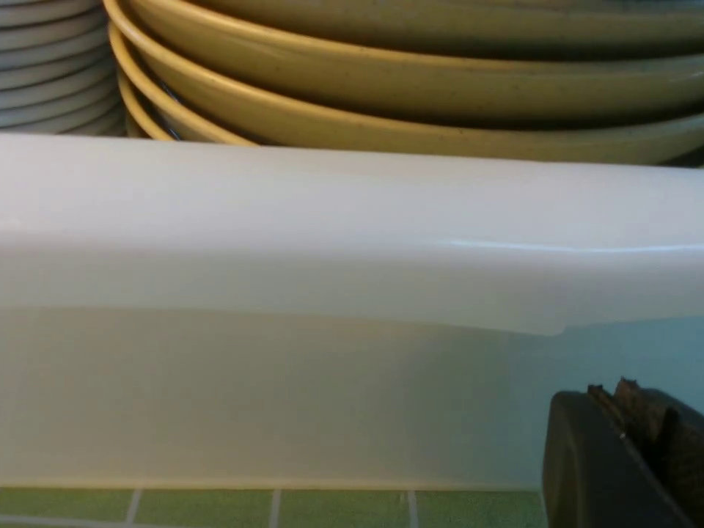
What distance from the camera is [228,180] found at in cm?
13.2

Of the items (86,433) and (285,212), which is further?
(86,433)

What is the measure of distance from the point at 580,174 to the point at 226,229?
0.254 feet

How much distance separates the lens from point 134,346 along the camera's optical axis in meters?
0.149

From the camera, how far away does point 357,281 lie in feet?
0.423

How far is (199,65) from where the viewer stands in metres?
0.175

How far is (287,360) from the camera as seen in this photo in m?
0.154

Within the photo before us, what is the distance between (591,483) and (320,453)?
0.381 feet

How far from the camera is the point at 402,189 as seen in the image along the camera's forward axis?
0.135m

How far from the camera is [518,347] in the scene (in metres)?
0.151

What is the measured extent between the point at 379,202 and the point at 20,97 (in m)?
0.143

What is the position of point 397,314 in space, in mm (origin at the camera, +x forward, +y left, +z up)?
(138, -9, -11)

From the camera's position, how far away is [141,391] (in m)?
0.164

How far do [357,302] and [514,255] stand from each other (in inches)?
1.27

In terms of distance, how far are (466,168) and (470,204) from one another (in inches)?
0.48

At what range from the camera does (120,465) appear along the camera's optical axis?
0.643 feet

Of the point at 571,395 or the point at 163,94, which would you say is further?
the point at 163,94

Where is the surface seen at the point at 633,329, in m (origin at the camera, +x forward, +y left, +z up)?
(0.145, -0.062, -0.014)

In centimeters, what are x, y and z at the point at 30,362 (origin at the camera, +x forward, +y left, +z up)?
(15.3, 7.3, -2.3)

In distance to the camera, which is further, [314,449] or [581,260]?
[314,449]
